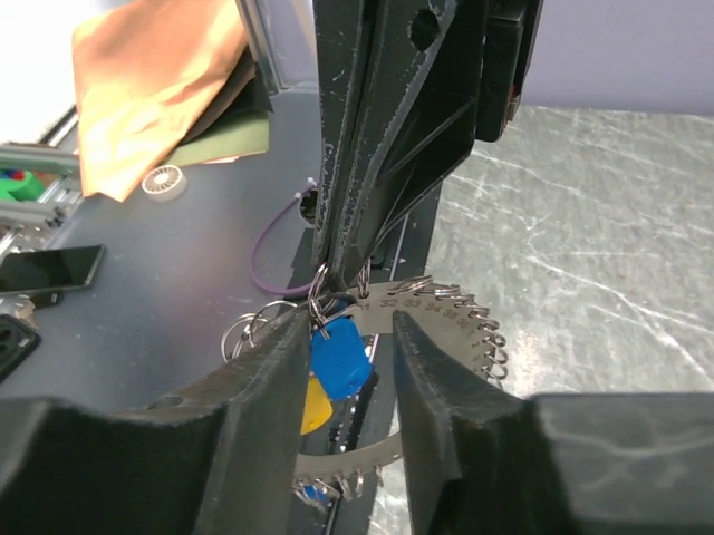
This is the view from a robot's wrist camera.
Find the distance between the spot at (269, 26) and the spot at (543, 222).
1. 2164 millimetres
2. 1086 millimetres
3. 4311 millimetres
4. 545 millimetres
4
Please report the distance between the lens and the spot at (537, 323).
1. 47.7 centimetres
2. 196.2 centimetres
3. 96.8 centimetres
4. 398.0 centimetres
1
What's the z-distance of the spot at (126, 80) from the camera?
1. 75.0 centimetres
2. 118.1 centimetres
1
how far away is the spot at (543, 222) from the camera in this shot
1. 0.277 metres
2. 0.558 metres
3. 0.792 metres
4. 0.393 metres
2
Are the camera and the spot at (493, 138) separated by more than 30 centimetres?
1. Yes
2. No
2
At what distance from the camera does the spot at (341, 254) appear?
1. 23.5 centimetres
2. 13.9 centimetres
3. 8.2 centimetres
2
